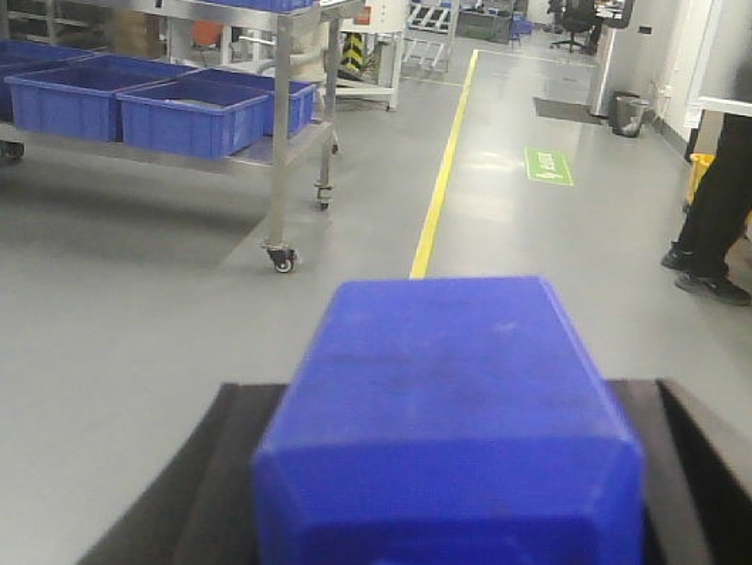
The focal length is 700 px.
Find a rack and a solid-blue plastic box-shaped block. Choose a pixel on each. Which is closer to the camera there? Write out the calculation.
Rack: pixel (275, 154), depth ≈ 219.4 cm
Solid-blue plastic box-shaped block: pixel (449, 453), depth ≈ 7.3 cm
Comparison: 7.3 < 219.4
Answer: solid-blue plastic box-shaped block
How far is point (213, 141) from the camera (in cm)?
217.7
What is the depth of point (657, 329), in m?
2.308
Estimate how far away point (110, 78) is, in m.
2.622
